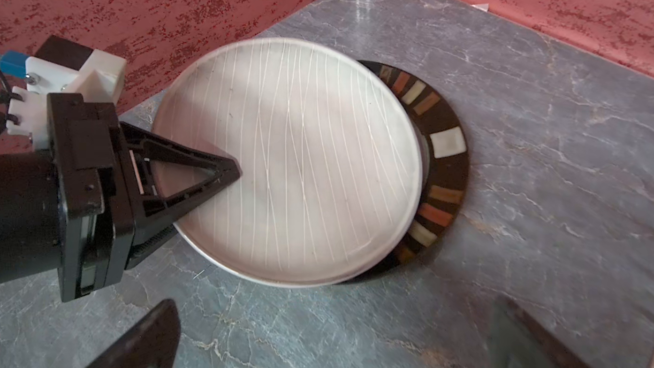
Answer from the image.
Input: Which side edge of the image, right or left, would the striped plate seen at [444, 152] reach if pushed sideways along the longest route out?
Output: left
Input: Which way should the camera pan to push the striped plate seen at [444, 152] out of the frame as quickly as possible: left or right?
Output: left
